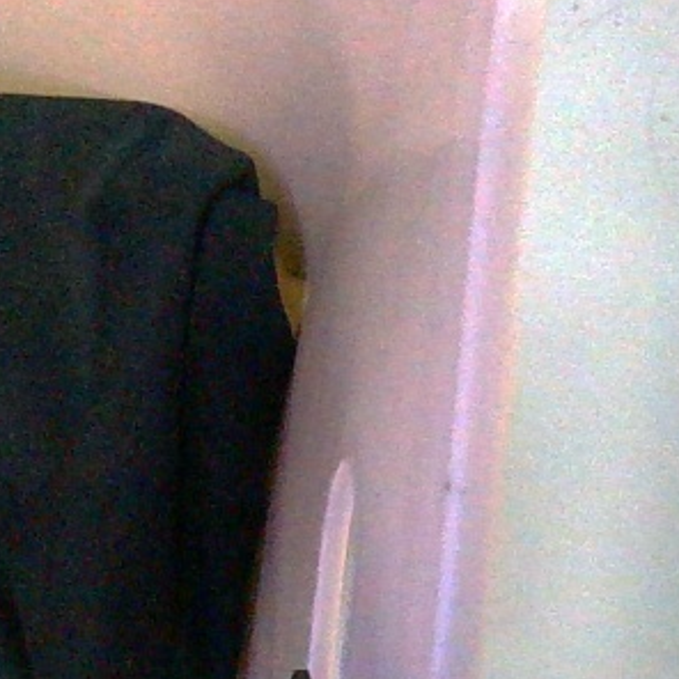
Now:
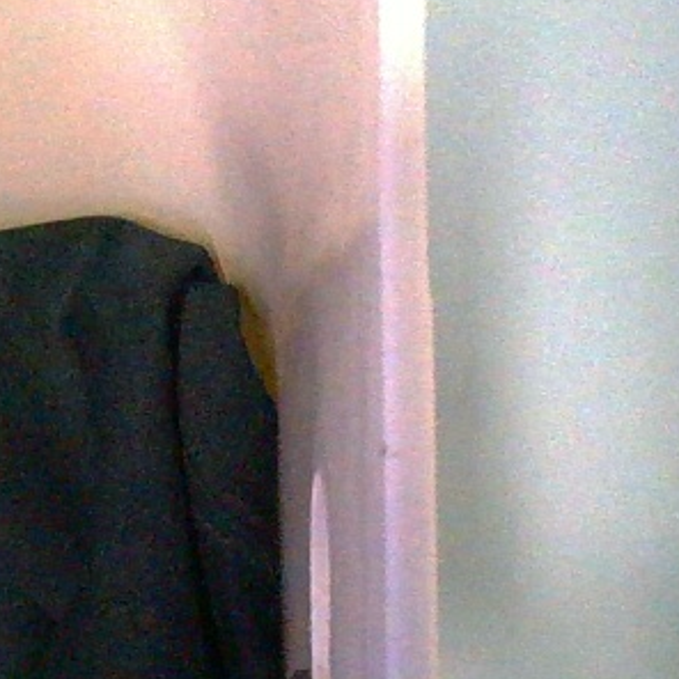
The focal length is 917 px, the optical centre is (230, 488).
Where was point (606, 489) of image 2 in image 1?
out of view
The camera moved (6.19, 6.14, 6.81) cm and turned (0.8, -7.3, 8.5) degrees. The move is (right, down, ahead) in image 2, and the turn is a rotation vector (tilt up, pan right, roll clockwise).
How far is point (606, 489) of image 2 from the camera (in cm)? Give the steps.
Same point in image 1: out of view, so can't triangulate
Depth by eye ≈ 28.0 cm
